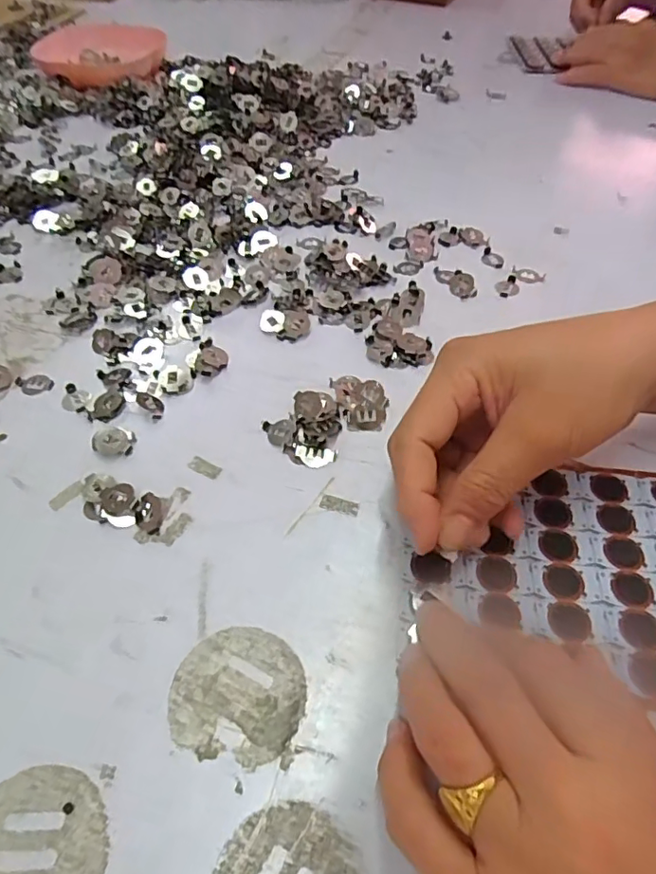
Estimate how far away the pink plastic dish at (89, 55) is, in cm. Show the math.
Edge pixels: (30, 53), (166, 50)
Physical size ≈ 16.1 cm
Size in pixels = √((166 − 30)² + (53 − 50)²) = 136 px
Focal length ≈ 550 px
Depth = focal length × physical size / size in pixels = 550 × 16.1 / 136 = 65.1 cm
